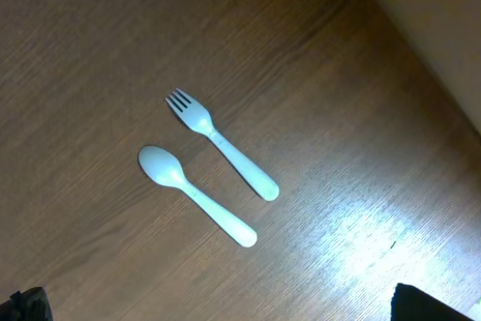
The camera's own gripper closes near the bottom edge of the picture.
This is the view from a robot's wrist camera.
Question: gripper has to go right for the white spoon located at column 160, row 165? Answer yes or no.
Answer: No

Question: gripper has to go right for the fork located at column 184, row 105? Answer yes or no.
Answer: No

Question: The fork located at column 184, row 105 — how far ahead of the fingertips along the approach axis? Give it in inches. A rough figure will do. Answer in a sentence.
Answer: Looking down the gripper's axis, the fingertips are behind the fork located at column 184, row 105 by 11 inches.

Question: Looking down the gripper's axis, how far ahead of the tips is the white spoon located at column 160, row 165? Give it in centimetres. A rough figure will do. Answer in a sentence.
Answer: Counting only the direction the gripper points, the white spoon located at column 160, row 165 is ahead of the jaw tips by 26 centimetres.

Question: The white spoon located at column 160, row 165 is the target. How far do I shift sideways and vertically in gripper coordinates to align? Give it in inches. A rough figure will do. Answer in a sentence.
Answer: Move the gripper 2 inches to the left and 2 inches down.

